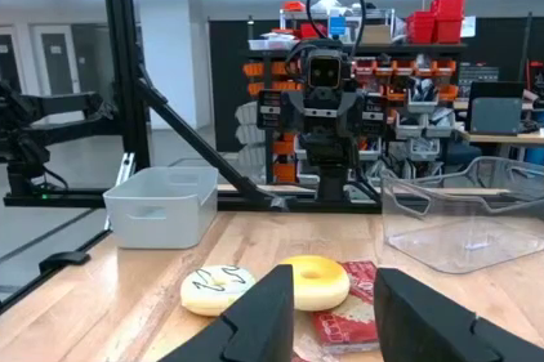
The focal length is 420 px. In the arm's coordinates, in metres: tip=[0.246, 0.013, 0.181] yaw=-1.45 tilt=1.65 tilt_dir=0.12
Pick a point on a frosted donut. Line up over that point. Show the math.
Frosted donut: pixel (217, 284)
Spot straight below the gripper: below the picture
Error right in the picture ≈ -0.092 m
Error up in the picture ≈ 0.316 m
Picture right, in the arm's axes = (cos(yaw), sin(yaw)) = (cos(-1.45), sin(-1.45)) = (0.121, -0.993)
Picture up, in the arm's axes = (-sin(yaw), cos(yaw)) = (0.993, 0.121)
Move = error right * picture right + error up * picture up = -0.092 * (0.121, -0.993) + 0.316 * (0.993, 0.121) = (0.303, 0.130) m
Goal = tip + move = (0.246, 0.013) + (0.303, 0.130) = (0.549, 0.143) m
Length of the move = sqrt(0.303^2 + 0.130^2) = 0.330 m
Lined up before the move (within 0.02 m)? 0.330 >= 0.02, so no
